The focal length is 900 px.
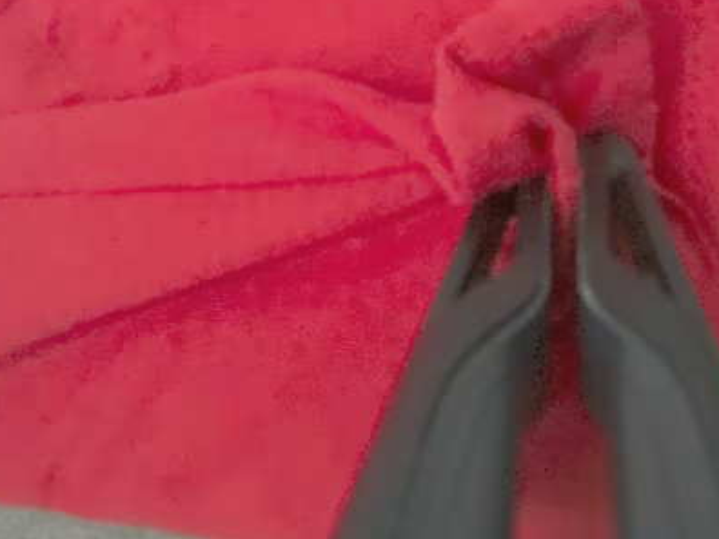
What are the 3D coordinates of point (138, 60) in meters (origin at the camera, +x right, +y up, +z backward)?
(-0.035, 0.034, -0.149)

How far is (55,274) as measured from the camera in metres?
0.16

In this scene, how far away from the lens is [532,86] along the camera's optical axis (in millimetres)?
108

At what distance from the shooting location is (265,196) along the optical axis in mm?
136

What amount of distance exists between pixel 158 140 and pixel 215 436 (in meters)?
0.04

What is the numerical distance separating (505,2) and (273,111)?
0.132 ft

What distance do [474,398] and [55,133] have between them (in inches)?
4.18

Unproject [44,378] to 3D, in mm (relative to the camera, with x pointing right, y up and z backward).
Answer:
(-50, -17, -163)

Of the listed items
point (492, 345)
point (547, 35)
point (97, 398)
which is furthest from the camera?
point (97, 398)

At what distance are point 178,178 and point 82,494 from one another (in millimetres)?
53

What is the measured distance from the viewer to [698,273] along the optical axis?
0.10 meters

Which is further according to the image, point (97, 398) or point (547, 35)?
point (97, 398)

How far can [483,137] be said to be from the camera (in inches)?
4.15

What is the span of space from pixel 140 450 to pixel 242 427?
0.78 inches

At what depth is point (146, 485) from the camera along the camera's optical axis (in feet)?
0.50

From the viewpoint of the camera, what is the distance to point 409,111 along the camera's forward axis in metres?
0.12

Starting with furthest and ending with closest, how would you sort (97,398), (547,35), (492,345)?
(97,398) > (547,35) > (492,345)

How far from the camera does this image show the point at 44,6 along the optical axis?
0.520 ft

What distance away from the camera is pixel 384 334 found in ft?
0.42

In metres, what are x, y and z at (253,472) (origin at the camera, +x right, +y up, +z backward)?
(-0.014, -0.029, -0.140)

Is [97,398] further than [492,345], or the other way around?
[97,398]

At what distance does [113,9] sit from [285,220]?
0.163 ft
